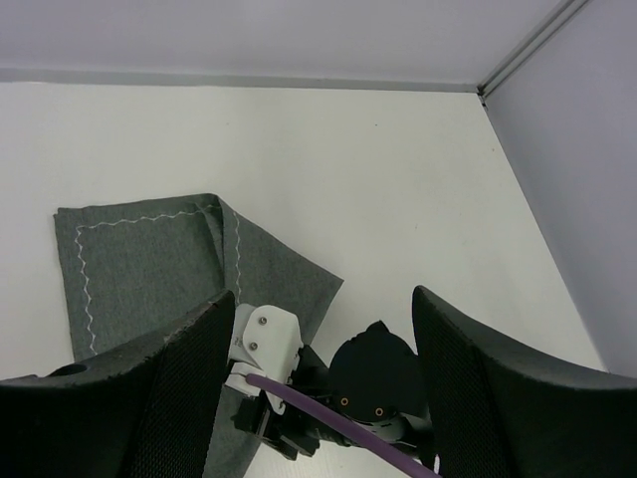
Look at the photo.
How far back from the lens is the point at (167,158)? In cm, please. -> 53.2
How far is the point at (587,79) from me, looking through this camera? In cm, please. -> 70.3
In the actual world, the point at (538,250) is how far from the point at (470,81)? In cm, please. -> 40.3
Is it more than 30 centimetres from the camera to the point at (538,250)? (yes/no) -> yes
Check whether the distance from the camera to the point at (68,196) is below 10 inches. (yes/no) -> no
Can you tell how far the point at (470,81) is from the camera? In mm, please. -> 863
